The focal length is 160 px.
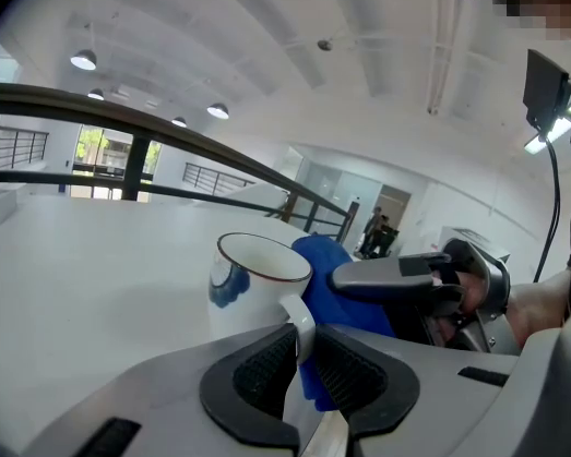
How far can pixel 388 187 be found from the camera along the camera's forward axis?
171.27 inches

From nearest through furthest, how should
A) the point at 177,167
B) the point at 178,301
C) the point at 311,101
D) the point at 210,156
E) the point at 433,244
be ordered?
1. the point at 178,301
2. the point at 210,156
3. the point at 433,244
4. the point at 311,101
5. the point at 177,167

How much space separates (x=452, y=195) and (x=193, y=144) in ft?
11.720

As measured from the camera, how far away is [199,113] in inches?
208.74

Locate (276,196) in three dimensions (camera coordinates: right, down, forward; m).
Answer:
(-0.178, -0.638, 3.323)

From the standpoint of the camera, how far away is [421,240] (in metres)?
2.325

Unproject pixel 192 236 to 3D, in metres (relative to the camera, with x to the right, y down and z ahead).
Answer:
(-0.213, 0.015, 0.360)

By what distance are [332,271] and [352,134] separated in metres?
3.713

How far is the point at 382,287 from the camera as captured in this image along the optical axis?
0.112 m

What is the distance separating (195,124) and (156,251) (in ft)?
23.781

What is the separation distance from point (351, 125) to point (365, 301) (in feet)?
12.647

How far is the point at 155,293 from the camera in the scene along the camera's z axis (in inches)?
6.46

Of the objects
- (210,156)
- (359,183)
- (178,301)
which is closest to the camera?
(178,301)

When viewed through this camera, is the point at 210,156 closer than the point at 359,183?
Yes

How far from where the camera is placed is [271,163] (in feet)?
13.902

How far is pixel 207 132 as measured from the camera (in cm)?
538.5

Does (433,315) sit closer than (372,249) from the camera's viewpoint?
Yes

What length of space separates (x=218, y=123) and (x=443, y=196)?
6541mm

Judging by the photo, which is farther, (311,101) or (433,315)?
(311,101)

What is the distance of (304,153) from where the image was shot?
15.861 ft

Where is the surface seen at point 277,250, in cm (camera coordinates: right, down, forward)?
(-0.7, 2.0, 15.0)

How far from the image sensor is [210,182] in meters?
5.397

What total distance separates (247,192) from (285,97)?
123.15 inches
